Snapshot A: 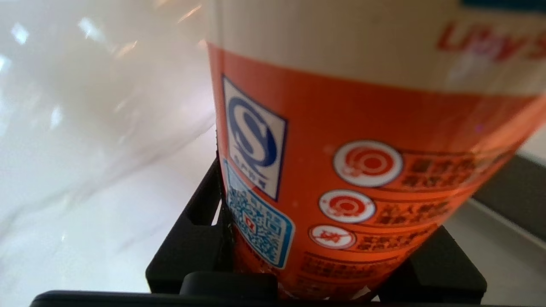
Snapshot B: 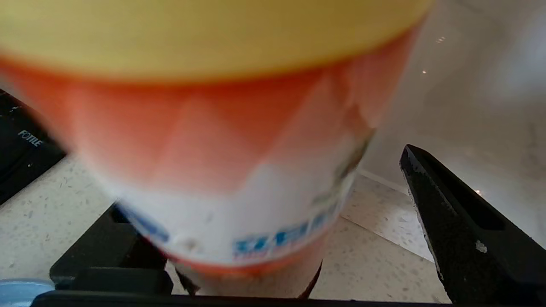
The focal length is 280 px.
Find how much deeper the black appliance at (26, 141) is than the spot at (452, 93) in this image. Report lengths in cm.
11.8
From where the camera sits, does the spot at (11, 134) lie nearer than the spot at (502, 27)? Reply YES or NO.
NO.
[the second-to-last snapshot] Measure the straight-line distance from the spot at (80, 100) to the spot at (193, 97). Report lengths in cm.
13.2
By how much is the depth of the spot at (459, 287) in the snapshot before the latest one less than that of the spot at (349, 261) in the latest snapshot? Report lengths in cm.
12.6
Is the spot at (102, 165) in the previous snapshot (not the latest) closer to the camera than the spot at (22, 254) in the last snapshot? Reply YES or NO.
NO.
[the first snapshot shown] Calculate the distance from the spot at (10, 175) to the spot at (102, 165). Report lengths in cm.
9.0
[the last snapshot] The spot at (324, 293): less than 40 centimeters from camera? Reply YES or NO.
YES.
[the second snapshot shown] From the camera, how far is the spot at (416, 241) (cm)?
20.3
